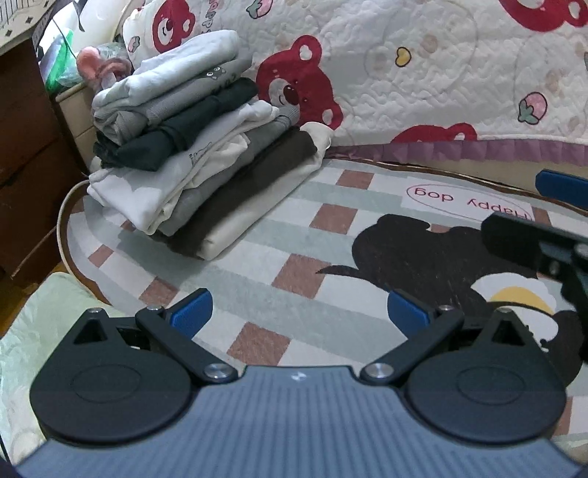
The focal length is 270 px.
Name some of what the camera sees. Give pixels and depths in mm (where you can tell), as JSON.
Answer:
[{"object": "checked rug", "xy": [294, 239], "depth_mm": 430}, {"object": "pale green cloth", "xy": [37, 324]}]

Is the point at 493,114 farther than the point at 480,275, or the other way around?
the point at 493,114

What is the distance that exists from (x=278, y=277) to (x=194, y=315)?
0.868ft

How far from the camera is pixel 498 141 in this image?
1.421ft

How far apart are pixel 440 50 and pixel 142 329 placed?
0.60 m

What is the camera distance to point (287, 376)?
2.37 inches

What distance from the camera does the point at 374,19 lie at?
426mm

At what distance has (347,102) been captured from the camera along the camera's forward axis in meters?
0.56

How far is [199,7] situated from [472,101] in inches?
29.10

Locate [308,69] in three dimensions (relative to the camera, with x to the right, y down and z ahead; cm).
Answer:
(2.9, -37.2, 55.6)

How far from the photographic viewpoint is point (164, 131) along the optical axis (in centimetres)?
34.1

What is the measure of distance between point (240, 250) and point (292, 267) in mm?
96

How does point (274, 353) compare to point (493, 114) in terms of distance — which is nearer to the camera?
point (274, 353)

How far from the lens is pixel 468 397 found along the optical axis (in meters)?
0.04

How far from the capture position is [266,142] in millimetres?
496

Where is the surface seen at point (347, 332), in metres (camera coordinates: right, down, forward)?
(0.060, 0.117, 0.300)

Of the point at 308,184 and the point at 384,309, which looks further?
the point at 308,184

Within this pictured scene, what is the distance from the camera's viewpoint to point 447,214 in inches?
16.39
